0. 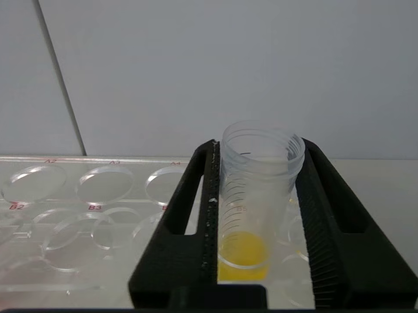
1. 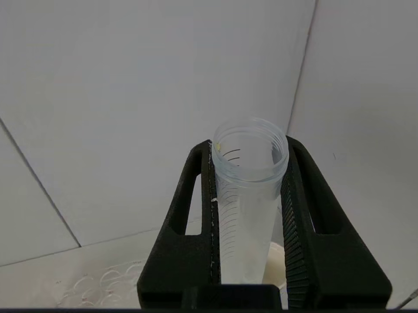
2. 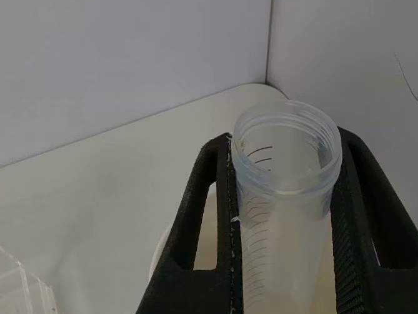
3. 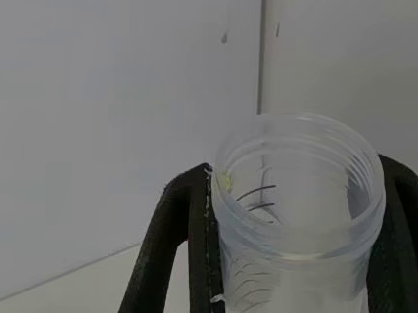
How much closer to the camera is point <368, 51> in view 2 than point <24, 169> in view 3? 8.1 cm
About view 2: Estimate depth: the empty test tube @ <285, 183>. 10.5 cm
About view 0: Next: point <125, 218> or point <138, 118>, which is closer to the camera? Point <125, 218>
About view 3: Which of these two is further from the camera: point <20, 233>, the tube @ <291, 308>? Point <20, 233>
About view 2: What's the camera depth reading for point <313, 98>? 27.6 cm
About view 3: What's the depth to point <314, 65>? 26.4 cm
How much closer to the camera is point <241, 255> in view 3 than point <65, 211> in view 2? 12.3 cm
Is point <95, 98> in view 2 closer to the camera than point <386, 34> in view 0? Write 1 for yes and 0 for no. 0
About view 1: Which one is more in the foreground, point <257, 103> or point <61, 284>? Point <257, 103>
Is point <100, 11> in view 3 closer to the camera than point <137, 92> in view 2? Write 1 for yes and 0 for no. 1
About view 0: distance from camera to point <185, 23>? 22.2 cm
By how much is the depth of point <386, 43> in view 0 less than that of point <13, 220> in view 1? 22.6 cm
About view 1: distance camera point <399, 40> 25.5 cm
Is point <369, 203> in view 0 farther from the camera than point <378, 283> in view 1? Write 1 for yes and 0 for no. 1
